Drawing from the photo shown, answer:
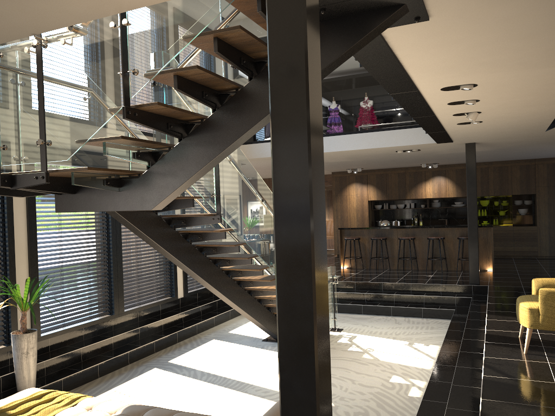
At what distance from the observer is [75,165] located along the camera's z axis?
462cm

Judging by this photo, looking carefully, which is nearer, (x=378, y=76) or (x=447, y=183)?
(x=378, y=76)

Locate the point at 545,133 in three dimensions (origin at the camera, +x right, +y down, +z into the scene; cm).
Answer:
(458, -139, 822)

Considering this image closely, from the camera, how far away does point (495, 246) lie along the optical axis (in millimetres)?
13449

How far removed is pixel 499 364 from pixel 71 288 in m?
5.35

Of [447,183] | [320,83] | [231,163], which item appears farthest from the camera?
[447,183]

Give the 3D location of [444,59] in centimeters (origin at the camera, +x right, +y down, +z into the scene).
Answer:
(133, -123, 383)

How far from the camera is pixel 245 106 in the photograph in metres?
3.14

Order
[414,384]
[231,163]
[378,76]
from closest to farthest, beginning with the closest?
[378,76], [231,163], [414,384]

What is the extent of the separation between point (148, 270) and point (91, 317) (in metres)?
1.37

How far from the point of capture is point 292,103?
6.48 feet

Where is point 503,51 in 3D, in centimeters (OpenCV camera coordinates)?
(172, -125, 366)

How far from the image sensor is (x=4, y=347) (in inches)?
220

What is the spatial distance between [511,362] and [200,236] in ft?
11.1

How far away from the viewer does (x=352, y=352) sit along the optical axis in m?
6.92

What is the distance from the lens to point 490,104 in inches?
221

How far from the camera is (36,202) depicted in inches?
241

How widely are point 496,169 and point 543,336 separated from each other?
8890 mm

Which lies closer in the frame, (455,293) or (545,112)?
(545,112)

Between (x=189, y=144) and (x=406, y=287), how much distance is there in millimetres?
7244

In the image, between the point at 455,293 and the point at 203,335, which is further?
the point at 455,293

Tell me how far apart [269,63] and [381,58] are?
6.39 feet

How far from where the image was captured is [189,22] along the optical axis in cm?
271
